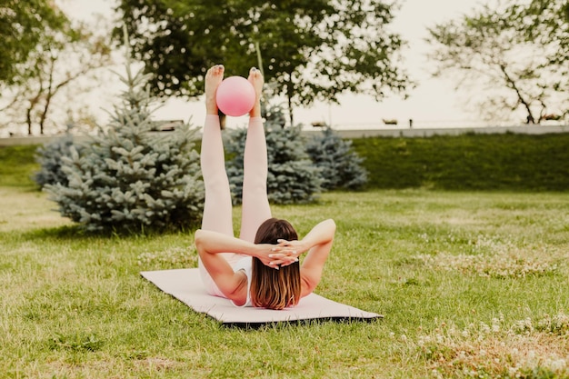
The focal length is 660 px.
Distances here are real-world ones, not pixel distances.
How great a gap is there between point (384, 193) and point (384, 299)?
17.1 m

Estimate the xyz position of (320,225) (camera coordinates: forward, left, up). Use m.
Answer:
(5.90, -0.32, -0.33)

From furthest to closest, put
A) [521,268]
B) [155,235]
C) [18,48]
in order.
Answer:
[18,48] > [155,235] > [521,268]

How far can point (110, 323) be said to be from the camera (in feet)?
18.2

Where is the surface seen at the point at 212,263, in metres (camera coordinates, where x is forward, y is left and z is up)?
(5.67, 0.62, -0.63)

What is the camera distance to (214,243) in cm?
555

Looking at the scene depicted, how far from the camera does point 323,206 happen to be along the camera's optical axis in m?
17.2

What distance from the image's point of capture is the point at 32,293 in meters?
6.84

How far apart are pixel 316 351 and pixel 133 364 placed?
126cm

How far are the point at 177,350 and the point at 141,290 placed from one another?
2.33 meters

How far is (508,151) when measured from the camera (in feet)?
95.2

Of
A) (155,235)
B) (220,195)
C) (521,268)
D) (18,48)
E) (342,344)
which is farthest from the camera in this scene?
(18,48)

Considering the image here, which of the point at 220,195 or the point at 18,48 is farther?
the point at 18,48

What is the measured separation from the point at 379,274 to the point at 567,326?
10.3ft

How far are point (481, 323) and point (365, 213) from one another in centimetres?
1069

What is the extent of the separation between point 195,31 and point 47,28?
8.20m

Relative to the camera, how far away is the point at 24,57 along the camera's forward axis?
1283 inches

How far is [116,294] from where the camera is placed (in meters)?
6.73

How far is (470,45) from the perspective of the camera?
37.2 metres

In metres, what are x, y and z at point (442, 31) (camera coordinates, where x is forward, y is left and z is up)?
(37.59, -8.98, 9.00)

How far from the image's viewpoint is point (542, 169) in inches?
1058

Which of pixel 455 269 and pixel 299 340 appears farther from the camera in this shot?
pixel 455 269

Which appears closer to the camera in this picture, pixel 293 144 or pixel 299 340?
pixel 299 340
